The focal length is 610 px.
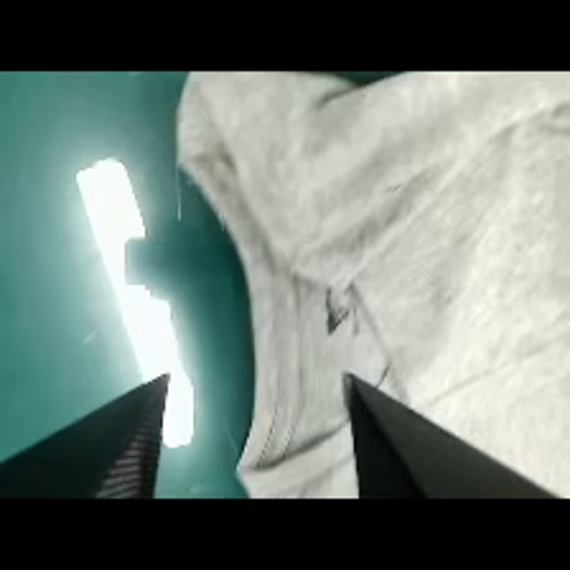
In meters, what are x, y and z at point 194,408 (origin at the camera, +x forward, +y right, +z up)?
(0.305, -0.035, -0.057)

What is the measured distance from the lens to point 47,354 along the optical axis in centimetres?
29.2

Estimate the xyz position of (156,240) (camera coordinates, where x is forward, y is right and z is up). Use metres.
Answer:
(0.286, -0.051, 0.025)

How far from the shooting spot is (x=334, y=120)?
0.904ft

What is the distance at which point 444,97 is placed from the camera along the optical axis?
28.1 cm

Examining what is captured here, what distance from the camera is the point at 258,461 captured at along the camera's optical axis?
1.032 ft

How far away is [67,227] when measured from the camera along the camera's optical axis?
282mm

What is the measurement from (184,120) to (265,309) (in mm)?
94

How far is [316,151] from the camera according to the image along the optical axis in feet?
0.91

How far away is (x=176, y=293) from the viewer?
29.3 centimetres

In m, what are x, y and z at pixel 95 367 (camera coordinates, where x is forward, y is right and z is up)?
(0.295, -0.082, -0.035)

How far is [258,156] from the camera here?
27.5 centimetres

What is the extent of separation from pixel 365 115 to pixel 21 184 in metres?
0.16

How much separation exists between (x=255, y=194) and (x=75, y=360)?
11.7cm

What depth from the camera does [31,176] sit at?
0.907 feet

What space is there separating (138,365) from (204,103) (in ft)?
0.42

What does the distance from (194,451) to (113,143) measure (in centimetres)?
15.5
